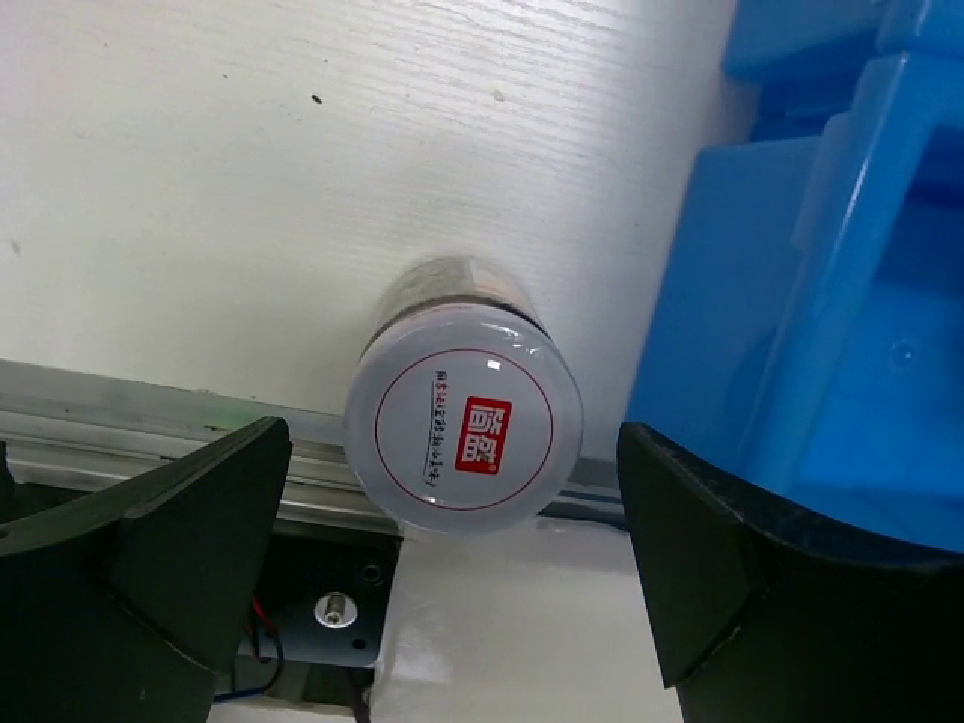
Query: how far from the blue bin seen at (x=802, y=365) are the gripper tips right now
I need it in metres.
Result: approx. 0.083 metres
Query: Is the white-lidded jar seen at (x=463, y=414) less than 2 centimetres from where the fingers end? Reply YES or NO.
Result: YES
